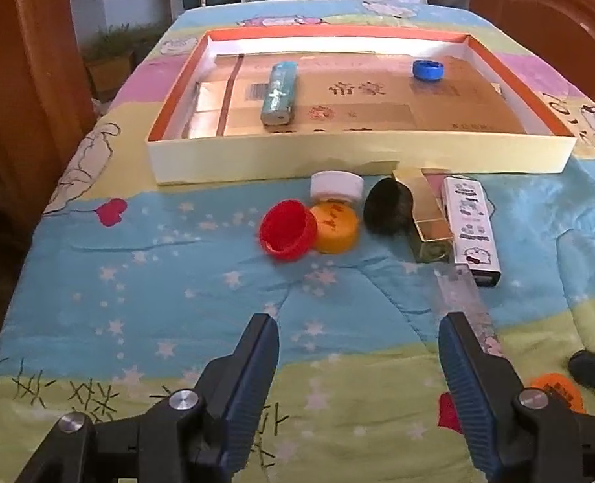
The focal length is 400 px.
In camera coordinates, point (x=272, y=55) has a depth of 0.400 m.
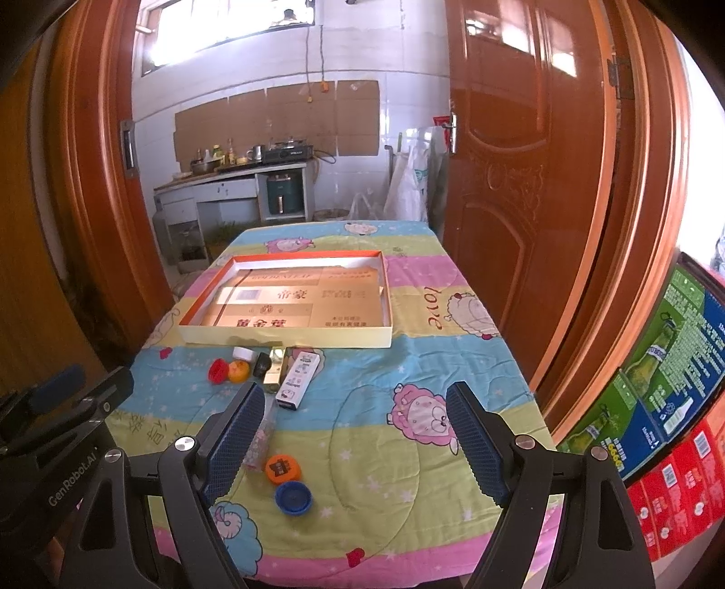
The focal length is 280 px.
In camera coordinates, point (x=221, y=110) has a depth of 1.695 m.
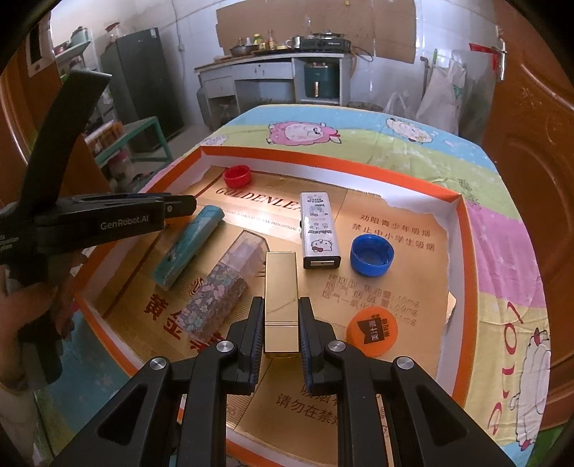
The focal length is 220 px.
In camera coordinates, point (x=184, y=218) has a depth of 0.193 m.
